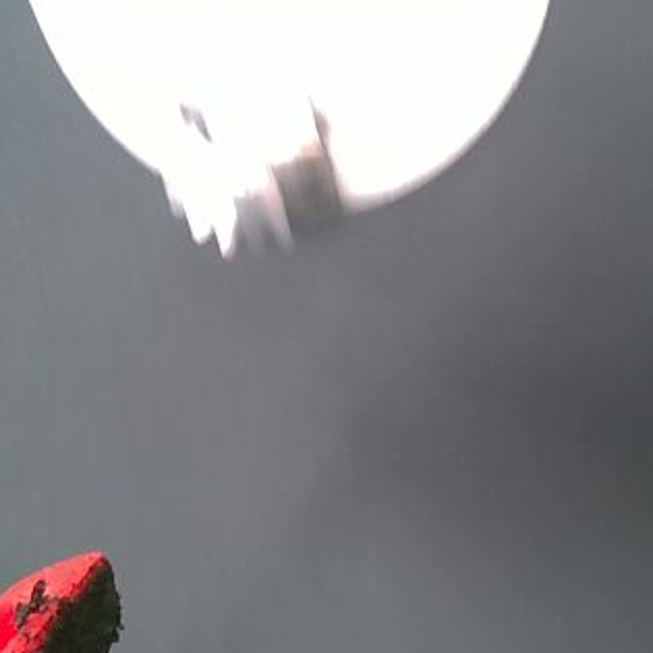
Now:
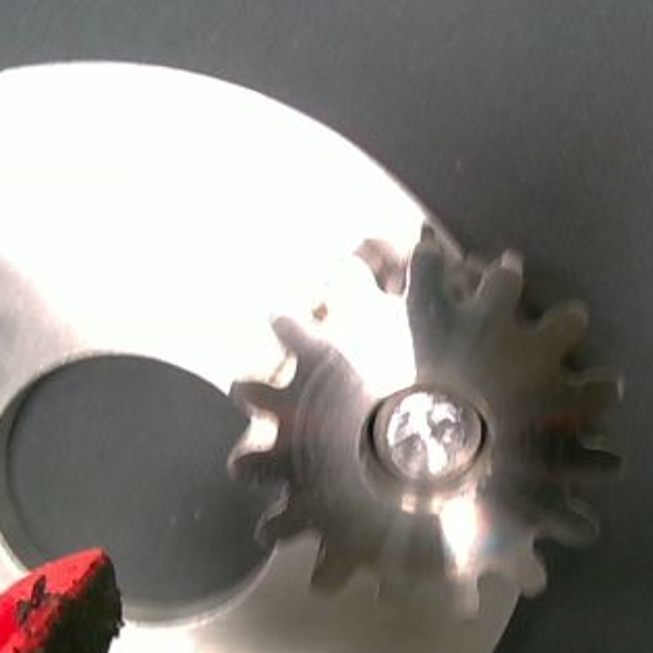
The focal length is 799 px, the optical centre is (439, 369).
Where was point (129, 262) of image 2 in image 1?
out of view
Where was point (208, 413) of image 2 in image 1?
out of view
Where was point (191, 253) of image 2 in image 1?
out of view
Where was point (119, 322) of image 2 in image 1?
out of view
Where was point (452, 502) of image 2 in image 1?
out of view
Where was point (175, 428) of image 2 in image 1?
out of view
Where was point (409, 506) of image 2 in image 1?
out of view
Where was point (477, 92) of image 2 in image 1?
out of view
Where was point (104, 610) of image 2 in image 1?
on the gripper
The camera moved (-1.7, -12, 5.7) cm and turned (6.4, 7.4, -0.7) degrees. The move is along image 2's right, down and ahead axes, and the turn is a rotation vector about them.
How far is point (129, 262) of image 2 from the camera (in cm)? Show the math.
Match in image 1: out of view, so can't triangulate
Depth ≈ 12.4 cm
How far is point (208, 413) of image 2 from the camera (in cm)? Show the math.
Match in image 1: out of view, so can't triangulate
Depth ≈ 13.4 cm
